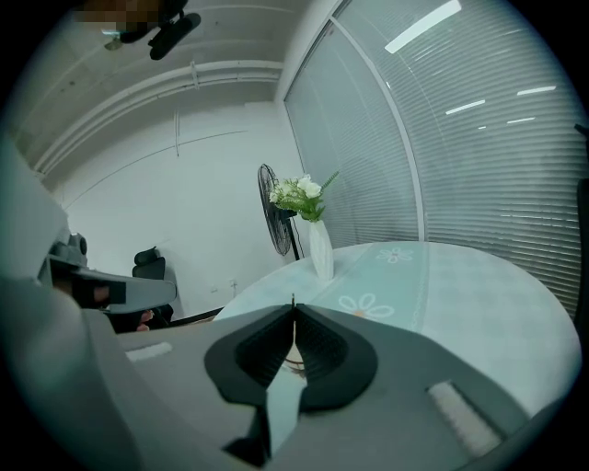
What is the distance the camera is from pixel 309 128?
113.4cm

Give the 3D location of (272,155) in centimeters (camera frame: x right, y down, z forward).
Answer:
(-27.7, -101.6, 160.1)

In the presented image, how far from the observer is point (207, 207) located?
1415 millimetres

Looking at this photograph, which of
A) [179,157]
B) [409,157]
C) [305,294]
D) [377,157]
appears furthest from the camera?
[179,157]

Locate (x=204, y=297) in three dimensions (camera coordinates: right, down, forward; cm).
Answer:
(-112.0, 77.4, 147.1)

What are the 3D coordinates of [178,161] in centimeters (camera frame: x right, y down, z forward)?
(-137.5, -87.3, 123.7)

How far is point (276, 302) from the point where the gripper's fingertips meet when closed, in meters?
0.344

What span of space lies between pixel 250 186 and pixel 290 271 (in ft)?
4.266

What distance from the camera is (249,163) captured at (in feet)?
5.007

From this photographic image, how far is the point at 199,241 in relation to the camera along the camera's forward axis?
4.627 ft

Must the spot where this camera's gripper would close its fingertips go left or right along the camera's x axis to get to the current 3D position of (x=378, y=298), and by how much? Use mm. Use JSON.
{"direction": "right", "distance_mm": 227}

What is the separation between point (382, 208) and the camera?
767 mm

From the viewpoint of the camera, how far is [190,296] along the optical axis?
55.22 inches

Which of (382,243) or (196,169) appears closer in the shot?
(382,243)

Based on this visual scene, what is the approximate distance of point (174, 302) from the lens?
133.2cm

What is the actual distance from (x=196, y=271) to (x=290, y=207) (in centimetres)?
160.6

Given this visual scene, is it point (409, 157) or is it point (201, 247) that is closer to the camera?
point (409, 157)

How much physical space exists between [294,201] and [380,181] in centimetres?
65.3

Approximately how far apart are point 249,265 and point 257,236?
0.362 meters

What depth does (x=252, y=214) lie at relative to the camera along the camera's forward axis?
5.218ft

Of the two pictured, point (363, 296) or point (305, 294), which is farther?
point (305, 294)

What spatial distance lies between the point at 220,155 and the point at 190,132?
0.539 m

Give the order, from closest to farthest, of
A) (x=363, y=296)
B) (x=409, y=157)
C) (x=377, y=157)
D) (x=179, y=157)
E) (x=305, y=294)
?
(x=363, y=296), (x=305, y=294), (x=409, y=157), (x=377, y=157), (x=179, y=157)

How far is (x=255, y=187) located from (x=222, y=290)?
1324mm

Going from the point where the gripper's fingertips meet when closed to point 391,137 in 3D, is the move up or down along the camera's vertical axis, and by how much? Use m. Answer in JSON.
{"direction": "up", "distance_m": 0.571}

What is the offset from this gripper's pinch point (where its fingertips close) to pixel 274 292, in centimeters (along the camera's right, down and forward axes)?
(-6.4, 15.0, 35.9)

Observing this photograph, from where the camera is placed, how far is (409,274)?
14.15 inches
